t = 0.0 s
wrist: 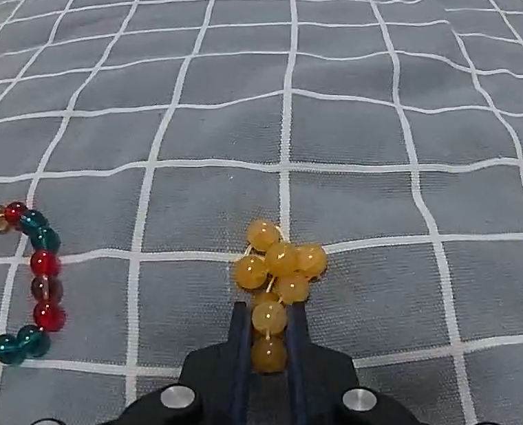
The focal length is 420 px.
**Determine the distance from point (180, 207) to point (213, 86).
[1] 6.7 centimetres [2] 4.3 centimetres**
[1]

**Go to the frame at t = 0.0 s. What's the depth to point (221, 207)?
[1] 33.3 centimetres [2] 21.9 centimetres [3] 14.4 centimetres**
[3]

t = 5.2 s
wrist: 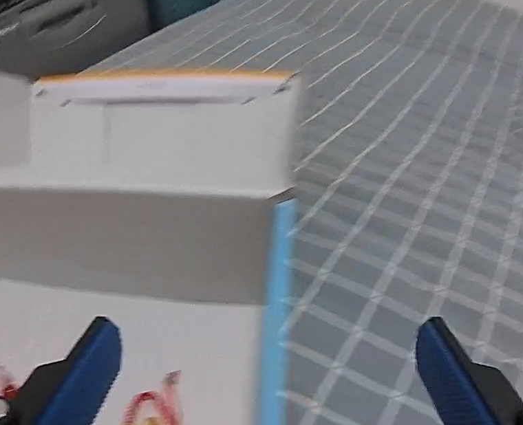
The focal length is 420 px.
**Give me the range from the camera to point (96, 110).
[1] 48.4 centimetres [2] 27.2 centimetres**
[1]

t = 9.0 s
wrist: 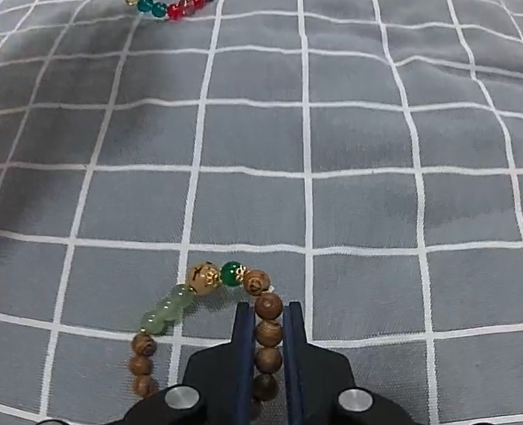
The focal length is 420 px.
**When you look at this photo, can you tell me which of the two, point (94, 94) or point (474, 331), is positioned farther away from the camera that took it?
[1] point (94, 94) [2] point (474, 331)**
[1]

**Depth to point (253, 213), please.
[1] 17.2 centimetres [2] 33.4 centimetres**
[1]

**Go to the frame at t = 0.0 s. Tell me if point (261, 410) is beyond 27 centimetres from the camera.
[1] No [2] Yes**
[1]

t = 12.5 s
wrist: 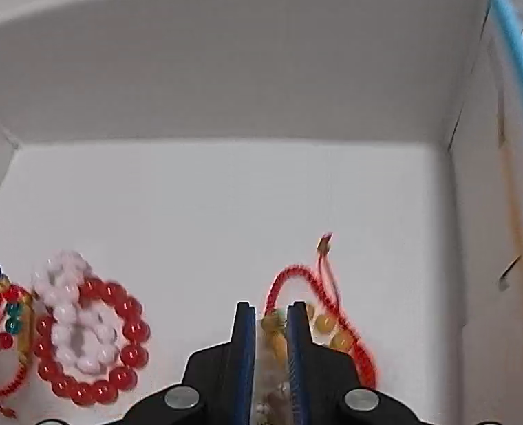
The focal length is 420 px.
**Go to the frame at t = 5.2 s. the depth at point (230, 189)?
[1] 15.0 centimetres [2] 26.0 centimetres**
[2]

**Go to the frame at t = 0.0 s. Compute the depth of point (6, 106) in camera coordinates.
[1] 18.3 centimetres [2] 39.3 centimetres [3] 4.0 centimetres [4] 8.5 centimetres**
[1]

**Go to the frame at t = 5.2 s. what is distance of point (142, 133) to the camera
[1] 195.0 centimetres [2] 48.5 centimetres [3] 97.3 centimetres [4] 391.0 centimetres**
[2]

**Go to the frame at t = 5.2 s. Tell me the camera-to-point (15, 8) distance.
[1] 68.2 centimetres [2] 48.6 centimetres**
[1]

